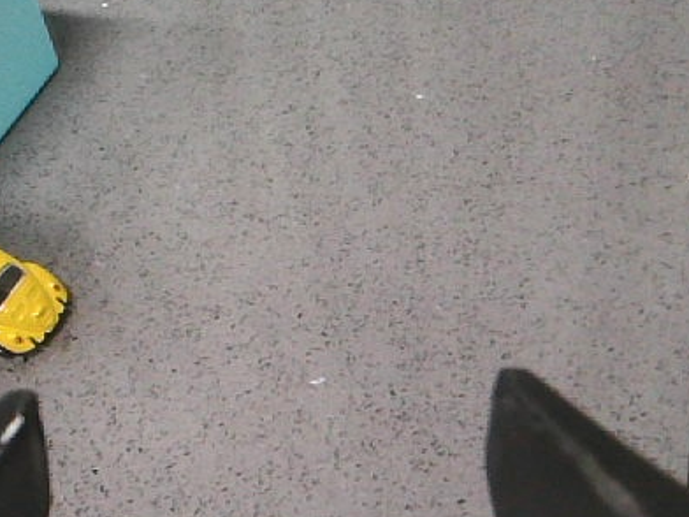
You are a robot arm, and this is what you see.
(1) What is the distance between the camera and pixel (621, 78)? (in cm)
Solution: about 49.5 centimetres
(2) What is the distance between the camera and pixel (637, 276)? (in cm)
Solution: about 41.5 centimetres
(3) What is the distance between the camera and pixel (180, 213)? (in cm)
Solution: about 47.4 centimetres
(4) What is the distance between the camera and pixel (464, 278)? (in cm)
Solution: about 42.6 centimetres
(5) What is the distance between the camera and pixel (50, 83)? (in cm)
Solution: about 55.9 centimetres
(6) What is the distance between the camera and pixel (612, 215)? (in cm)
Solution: about 43.8 centimetres
